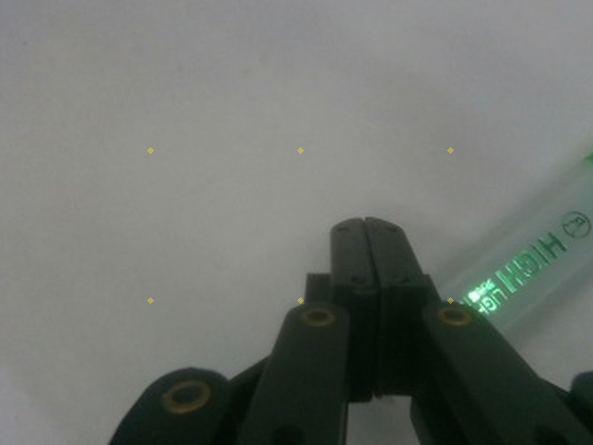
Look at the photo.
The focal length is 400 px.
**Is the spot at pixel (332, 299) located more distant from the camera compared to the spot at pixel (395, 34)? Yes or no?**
no

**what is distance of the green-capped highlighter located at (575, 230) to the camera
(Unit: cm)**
9.5

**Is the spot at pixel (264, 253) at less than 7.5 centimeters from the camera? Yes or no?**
no

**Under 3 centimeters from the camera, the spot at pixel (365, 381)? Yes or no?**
no

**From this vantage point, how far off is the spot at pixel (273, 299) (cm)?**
12.0

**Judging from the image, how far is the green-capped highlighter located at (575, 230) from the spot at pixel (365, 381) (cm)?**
6.6

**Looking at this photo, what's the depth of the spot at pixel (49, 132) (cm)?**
15.1

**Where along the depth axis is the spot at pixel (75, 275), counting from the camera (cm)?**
13.4

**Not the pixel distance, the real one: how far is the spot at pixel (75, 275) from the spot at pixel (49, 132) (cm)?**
5.5

